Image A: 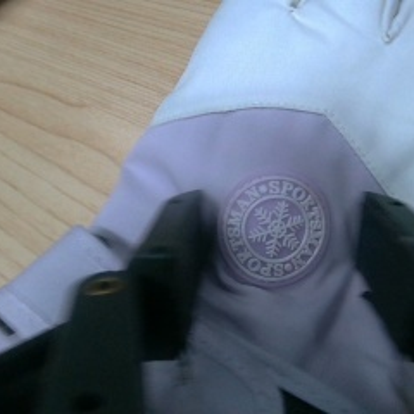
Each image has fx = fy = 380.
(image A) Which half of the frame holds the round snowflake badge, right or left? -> right
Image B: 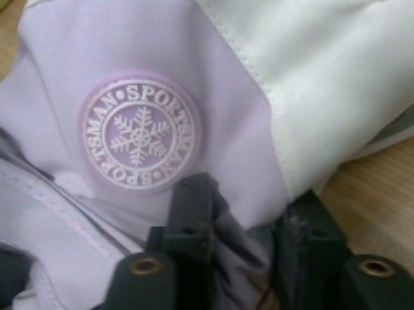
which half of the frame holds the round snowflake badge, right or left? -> left
